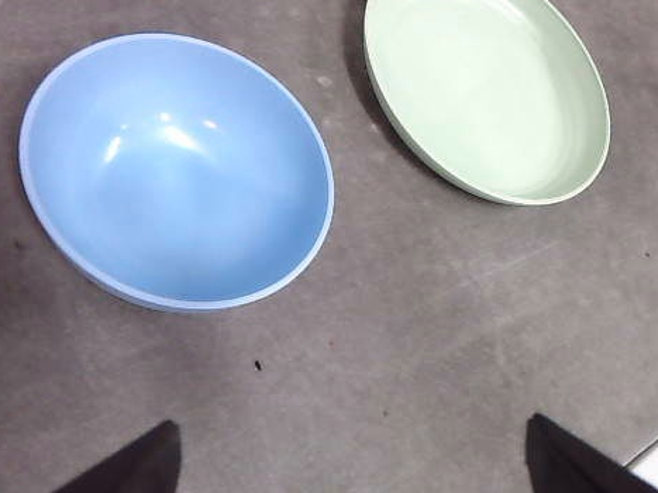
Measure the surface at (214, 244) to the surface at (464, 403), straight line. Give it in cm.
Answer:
16.7 centimeters
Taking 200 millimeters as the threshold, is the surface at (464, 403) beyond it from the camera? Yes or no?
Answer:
yes
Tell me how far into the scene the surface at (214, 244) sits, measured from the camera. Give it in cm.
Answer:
33.4 centimeters
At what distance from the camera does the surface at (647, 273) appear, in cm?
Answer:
46.5 centimeters
